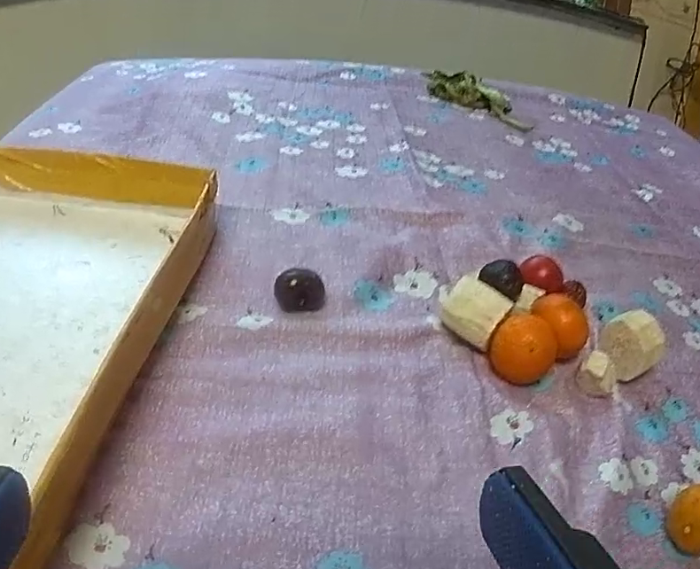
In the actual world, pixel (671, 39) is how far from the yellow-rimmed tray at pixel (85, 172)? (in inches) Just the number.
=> 63.3
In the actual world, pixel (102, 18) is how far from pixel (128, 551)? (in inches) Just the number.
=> 53.9
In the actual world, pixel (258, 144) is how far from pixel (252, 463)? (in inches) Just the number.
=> 13.0
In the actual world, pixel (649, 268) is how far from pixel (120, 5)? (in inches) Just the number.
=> 51.1
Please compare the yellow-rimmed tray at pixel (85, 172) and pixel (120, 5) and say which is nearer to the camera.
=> yellow-rimmed tray at pixel (85, 172)
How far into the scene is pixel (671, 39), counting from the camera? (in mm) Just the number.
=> 1275
